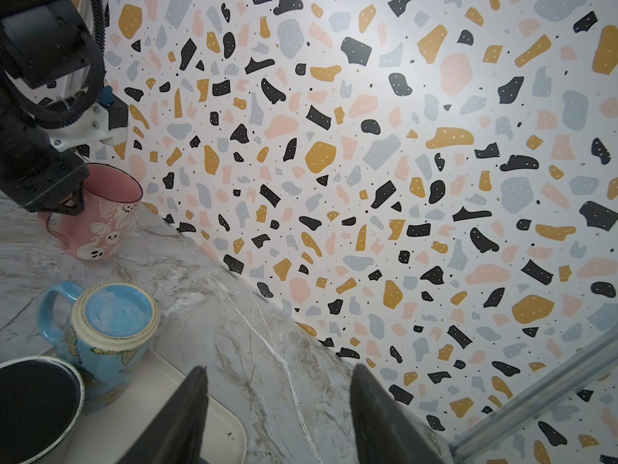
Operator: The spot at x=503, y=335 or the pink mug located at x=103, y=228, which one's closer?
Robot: pink mug located at x=103, y=228
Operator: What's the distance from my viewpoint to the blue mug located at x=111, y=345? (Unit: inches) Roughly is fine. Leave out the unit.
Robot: 9
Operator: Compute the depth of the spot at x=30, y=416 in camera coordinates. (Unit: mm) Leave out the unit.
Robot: 176
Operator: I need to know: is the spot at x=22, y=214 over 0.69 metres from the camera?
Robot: No.
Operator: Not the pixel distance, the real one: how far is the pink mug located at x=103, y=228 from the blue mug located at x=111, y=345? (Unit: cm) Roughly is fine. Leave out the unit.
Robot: 19
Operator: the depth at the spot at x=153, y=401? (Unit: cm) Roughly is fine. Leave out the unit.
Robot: 32
